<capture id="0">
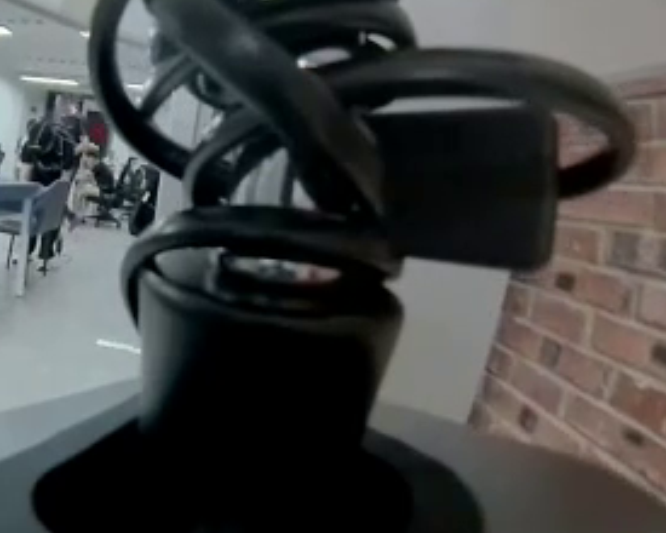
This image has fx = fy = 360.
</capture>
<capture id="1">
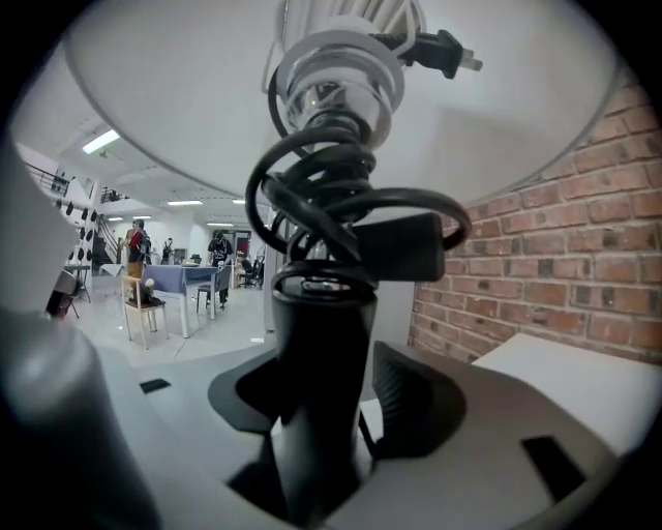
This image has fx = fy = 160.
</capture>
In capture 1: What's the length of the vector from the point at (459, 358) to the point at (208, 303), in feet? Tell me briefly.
Roughly 11.8 feet.
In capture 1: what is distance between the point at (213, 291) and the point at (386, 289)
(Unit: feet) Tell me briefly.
About 7.9 feet, straight-line.
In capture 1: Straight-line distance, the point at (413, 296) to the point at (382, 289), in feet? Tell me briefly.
About 0.5 feet, straight-line.
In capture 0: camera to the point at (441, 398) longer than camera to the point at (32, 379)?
no
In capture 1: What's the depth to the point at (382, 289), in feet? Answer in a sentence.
Its depth is about 1.8 feet.
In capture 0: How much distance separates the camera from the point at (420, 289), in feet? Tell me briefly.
About 1.8 feet.
